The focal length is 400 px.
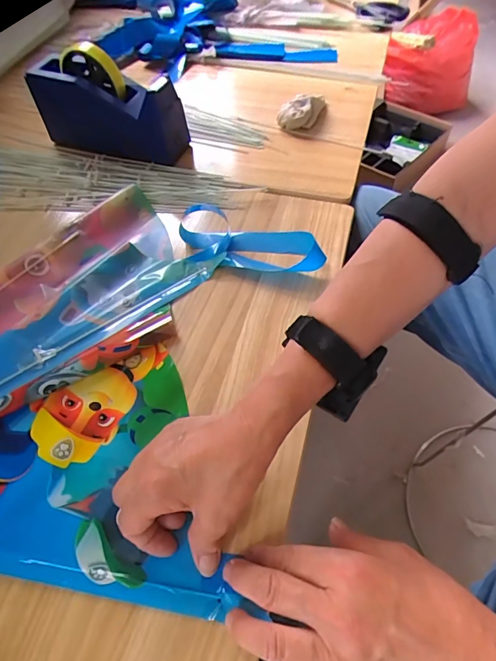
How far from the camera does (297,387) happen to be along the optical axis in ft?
0.885

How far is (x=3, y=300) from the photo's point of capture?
0.438 m

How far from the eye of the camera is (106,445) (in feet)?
1.163

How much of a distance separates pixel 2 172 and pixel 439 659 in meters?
0.701

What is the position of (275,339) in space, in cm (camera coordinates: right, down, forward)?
(2.8, 1.0, 41.3)

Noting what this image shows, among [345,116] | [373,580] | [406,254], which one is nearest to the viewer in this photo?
[373,580]

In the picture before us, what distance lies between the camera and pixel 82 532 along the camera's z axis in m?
0.320

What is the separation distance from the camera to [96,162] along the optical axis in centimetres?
56.0

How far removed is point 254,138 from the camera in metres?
0.580

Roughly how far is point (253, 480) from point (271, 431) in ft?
0.115

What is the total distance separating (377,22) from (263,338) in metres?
0.676

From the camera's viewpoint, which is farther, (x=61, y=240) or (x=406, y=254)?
(x=61, y=240)

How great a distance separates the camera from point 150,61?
717 mm

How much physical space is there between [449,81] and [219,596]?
1540mm

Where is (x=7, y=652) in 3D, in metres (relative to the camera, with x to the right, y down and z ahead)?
(-0.167, 0.224, 0.281)

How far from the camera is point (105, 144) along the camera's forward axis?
566 mm

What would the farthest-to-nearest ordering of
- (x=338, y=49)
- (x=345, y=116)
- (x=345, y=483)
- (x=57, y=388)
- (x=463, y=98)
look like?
(x=463, y=98) > (x=345, y=483) > (x=338, y=49) > (x=345, y=116) > (x=57, y=388)

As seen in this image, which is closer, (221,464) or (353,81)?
(221,464)

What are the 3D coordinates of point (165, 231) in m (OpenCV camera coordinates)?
(-0.104, -0.124, 0.508)

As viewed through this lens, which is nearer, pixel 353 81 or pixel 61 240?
pixel 61 240

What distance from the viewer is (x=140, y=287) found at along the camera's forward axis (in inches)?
17.52

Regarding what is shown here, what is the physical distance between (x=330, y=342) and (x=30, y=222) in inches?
17.99

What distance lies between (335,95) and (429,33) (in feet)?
2.879
